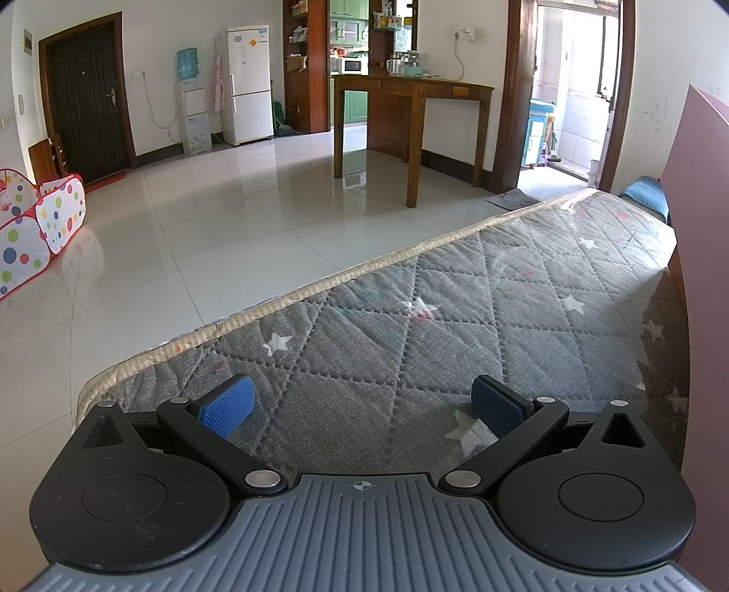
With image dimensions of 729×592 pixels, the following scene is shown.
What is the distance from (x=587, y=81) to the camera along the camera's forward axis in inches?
107.83

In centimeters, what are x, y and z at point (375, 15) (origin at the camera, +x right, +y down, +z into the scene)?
(11.8, -290.7, 253.7)

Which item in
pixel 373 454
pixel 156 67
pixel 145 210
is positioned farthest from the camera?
pixel 156 67

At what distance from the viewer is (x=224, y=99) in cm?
337.4

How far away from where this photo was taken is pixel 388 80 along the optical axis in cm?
170.7

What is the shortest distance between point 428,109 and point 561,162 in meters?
2.12

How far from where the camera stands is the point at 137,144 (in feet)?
10.53

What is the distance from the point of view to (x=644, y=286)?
0.24 metres

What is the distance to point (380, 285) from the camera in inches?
8.91

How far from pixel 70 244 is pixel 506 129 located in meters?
3.24

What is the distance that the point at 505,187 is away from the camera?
2296 millimetres

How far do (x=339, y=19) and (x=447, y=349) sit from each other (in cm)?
503.6

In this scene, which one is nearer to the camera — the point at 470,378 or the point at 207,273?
the point at 470,378

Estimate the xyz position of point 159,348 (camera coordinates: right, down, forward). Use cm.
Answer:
(-12.1, 2.6, 17.8)

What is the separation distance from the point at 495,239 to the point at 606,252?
131 millimetres

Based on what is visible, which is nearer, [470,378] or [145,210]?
[470,378]

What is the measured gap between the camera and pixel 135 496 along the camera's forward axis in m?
0.05

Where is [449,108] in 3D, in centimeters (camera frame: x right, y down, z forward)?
(65.5, -149.2, 224.5)

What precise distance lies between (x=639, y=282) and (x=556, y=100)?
401.7cm

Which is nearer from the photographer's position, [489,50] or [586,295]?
[586,295]

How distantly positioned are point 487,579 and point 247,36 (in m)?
4.53

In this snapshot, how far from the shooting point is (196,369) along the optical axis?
0.551ft

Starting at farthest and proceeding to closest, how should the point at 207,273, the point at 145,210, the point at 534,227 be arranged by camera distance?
the point at 145,210, the point at 207,273, the point at 534,227
